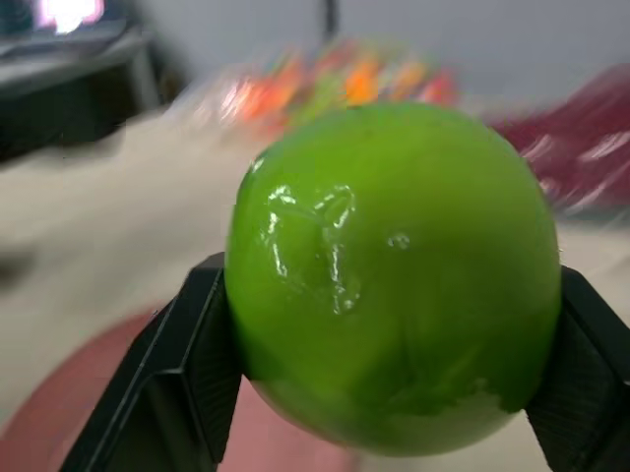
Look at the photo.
Seen from the camera, of the spot at pixel x=424, y=168 and the spot at pixel x=267, y=107 the further one is the spot at pixel x=267, y=107.
The spot at pixel x=354, y=135 lies at a distance from the spot at pixel x=380, y=228 of about 2 cm.
The z-distance from the camera to the spot at pixel x=433, y=124 is 7 cm.
From the lens, the spot at pixel x=354, y=135 is about 7 cm away.
Measured in 3D, the distance from the spot at pixel x=433, y=124 to the spot at pixel x=267, y=107 is 52 cm.
The camera depth at the spot at pixel x=348, y=326 is 6 cm.
The 3D distance between the spot at pixel x=348, y=403 and the spot at pixel x=424, y=168 comes to 4 cm.
